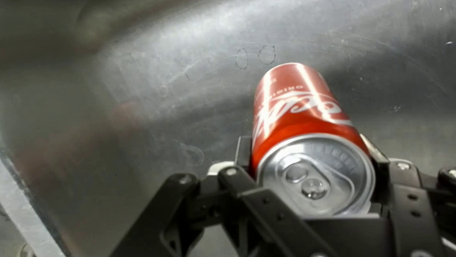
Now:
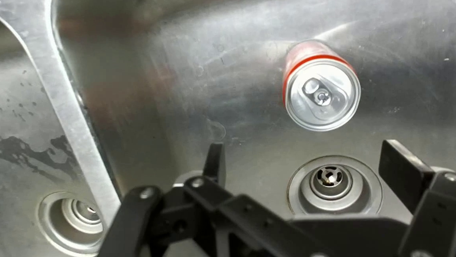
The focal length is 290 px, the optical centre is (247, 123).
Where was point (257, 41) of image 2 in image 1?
[223, 50]
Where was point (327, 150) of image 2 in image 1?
hidden
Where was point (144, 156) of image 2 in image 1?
[106, 200]
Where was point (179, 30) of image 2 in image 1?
[133, 48]
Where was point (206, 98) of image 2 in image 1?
[175, 120]
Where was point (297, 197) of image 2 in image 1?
hidden
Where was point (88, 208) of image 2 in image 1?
hidden
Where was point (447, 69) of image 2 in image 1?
[452, 54]
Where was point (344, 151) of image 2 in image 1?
hidden
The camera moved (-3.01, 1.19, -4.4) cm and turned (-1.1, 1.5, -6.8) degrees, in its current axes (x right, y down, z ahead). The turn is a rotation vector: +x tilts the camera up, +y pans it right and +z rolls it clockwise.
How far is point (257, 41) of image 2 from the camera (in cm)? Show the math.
Match in image 1: (223, 50)
Lens distortion: small
Without the rotation = (223, 50) rotated by (1.1, -1.5, 6.8) degrees = (224, 41)
Disparity in x = 224 - 257 = -33 px
Pixels from centre = 224 - 247 = -23 px
Depth = (focal length × move right - pixels from centre × move ahead) / disparity = (290 × (-3.01) - (-23) × (-4.4)) / (-33) = (-872.9 - 101.2) / (-33) = -974.1 / (-33) = 29.5 cm
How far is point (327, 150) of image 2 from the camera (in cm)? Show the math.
Match in image 1: hidden, so can't triangulate
Estimated depth ≈ 32.9 cm
